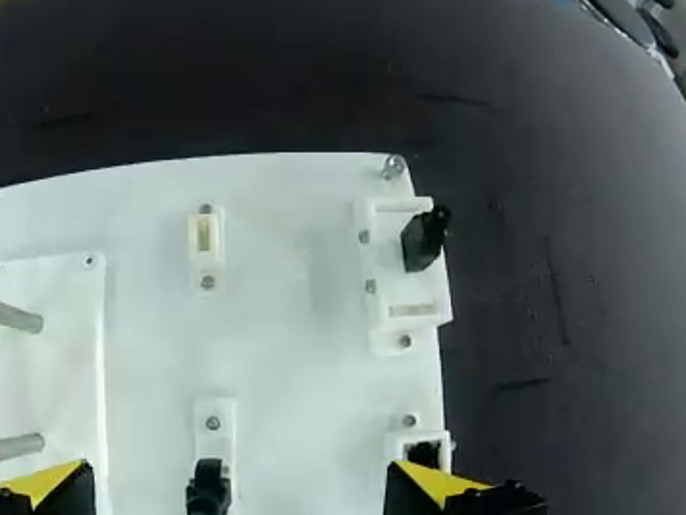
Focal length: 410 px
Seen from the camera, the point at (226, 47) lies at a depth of two hundred ten millimetres.
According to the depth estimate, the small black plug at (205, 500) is ninety-six millimetres from the camera.
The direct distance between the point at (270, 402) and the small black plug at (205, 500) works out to fifty-four millimetres.
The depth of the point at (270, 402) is one hundred forty-seven millimetres.
